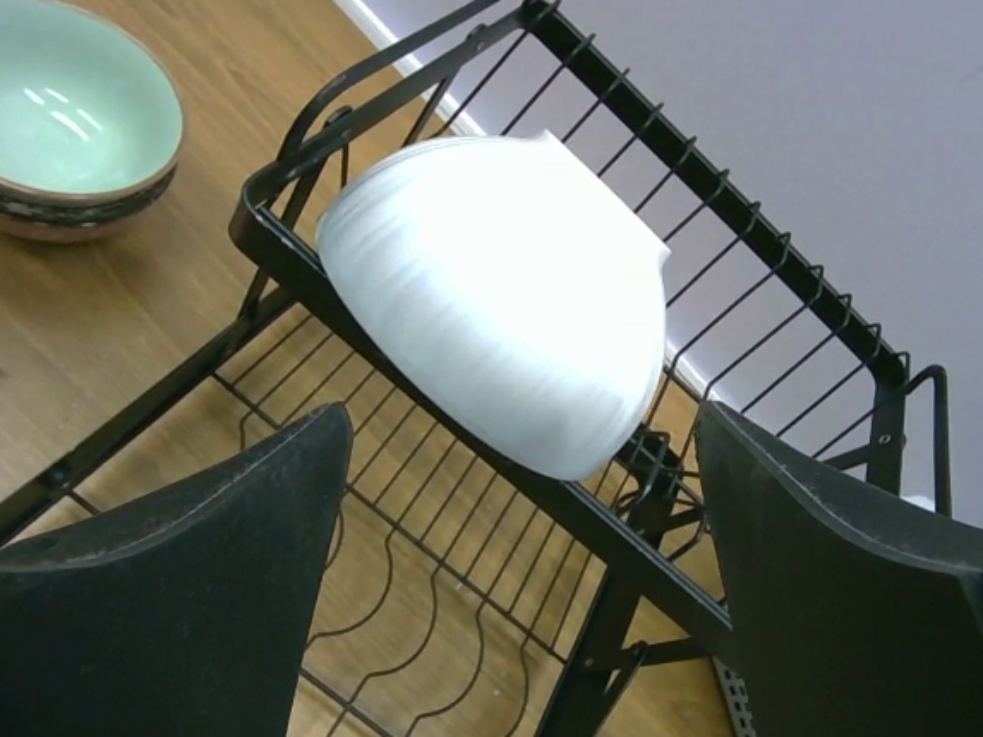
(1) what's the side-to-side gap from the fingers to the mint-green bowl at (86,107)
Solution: Left by 245 mm
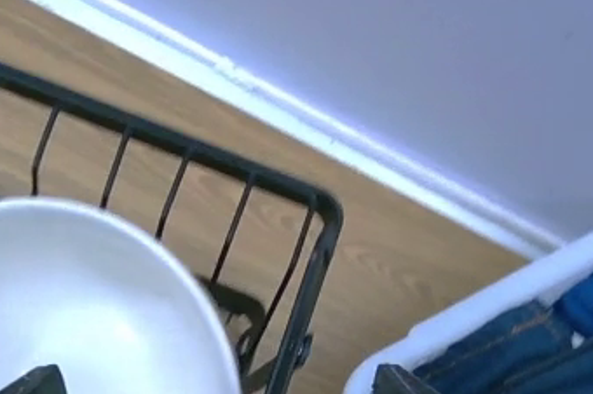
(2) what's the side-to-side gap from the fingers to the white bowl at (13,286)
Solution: Left by 62 mm
